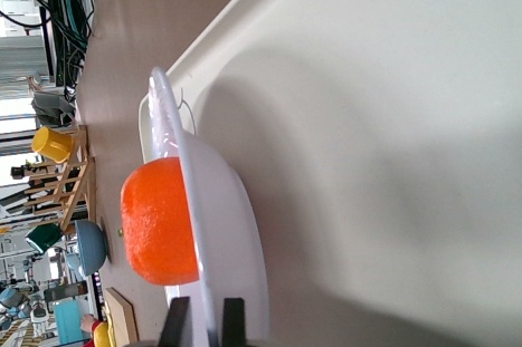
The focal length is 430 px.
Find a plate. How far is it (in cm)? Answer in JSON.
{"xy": [228, 250], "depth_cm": 16.7}
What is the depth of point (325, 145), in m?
0.172
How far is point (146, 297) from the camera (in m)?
0.618
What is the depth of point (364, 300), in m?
0.163
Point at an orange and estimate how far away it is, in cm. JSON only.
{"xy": [154, 203], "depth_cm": 21.6}
